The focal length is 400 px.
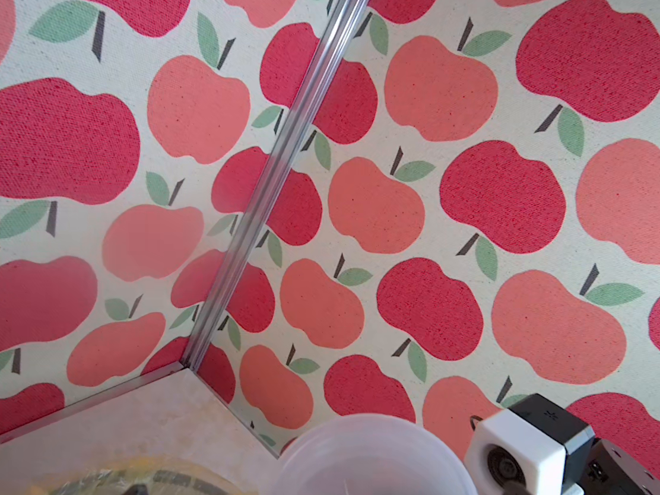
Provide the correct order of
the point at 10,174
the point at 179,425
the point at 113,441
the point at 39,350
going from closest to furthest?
the point at 10,174, the point at 39,350, the point at 113,441, the point at 179,425

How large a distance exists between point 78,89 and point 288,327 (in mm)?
508

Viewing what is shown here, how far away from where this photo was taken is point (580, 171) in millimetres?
584

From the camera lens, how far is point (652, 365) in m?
0.554

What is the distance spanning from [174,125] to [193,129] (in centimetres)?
3.4

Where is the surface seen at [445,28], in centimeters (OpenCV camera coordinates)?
(18.3, -32.3, 65.9)

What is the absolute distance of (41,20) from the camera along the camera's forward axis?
382 mm

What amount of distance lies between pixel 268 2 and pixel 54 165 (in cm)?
35.8

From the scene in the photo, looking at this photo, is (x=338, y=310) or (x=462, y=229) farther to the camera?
(x=338, y=310)

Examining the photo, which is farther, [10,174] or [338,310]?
[338,310]

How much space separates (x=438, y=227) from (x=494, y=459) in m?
0.528

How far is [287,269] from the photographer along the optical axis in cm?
79.3

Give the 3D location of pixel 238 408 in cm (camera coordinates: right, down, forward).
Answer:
(-20.4, 33.4, 85.6)

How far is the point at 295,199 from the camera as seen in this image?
782mm

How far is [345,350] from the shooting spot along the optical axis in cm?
74.6

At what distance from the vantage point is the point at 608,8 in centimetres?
56.8

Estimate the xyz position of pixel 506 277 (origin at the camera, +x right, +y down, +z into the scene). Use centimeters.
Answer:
(27.8, 4.6, 62.8)

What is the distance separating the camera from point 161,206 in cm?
61.0

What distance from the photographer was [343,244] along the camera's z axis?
0.742m

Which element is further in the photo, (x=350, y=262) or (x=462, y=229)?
(x=350, y=262)

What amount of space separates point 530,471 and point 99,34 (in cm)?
51.4

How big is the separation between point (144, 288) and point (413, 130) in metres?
0.518

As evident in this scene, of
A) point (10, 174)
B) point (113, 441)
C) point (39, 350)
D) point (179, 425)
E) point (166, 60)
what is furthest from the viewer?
point (179, 425)
